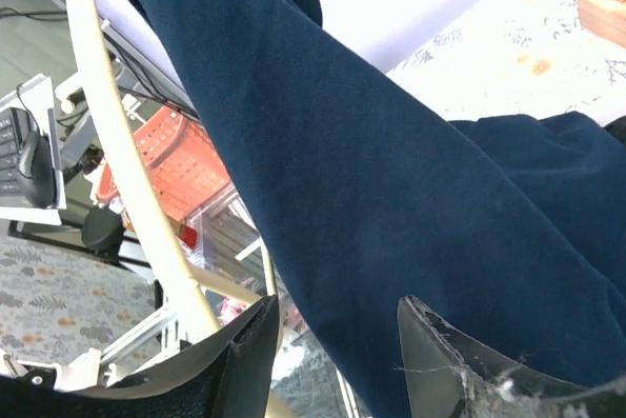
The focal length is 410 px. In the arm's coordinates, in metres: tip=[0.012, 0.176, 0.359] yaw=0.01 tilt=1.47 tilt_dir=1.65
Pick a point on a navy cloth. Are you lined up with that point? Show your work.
Navy cloth: at (516, 221)
Where the gripper would land if it went straight down: (380, 329)
Offset right in the image ~ 0.059 m
Offset up in the image ~ 0.054 m
Image right, in the arm's axes = (cos(yaw), sin(yaw)) = (cos(0.01), sin(0.01)) = (1.000, 0.010)
Image up, in the arm's axes = (-sin(yaw), cos(yaw)) = (-0.010, 1.000)
Move = offset right * image right + offset up * image up = 0.059 * (1.000, 0.010) + 0.054 * (-0.010, 1.000) = (0.058, 0.055) m
Goal = tip + move = (0.012, 0.176) + (0.058, 0.055) = (0.070, 0.231) m
Length of the move = sqrt(0.058**2 + 0.055**2) = 0.080 m
Lined up (within 0.02 m)? 0.080 >= 0.02, so no
